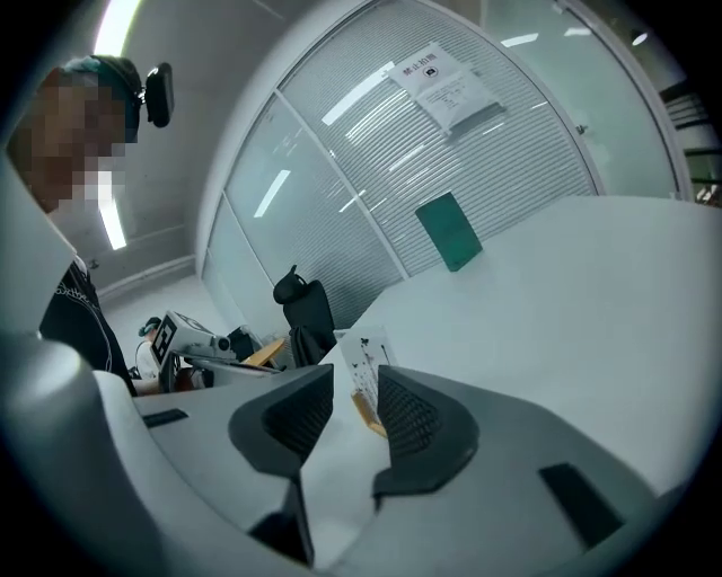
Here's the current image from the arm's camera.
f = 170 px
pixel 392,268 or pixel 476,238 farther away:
Pixel 392,268
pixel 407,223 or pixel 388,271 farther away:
Pixel 388,271
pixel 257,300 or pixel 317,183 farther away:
Pixel 257,300
